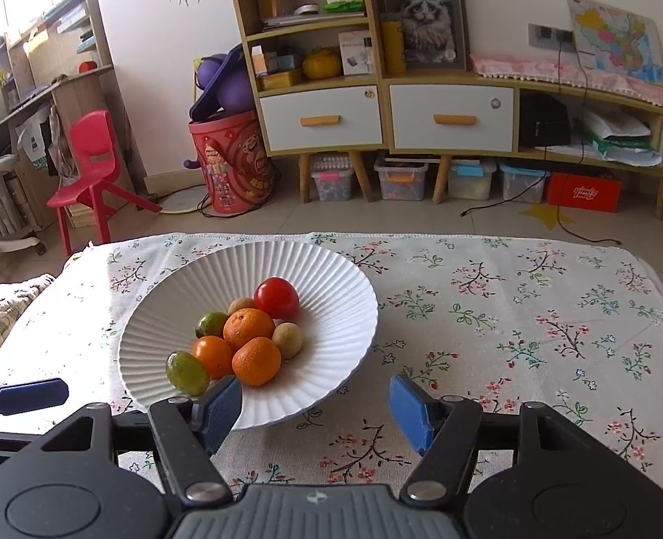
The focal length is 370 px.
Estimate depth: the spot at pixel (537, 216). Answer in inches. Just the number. 41.7
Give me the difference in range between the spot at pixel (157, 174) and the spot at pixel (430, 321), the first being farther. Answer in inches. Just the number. 50.9
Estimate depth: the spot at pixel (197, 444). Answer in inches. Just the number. 2.7
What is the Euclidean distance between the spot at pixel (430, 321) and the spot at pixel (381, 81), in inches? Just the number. 34.2
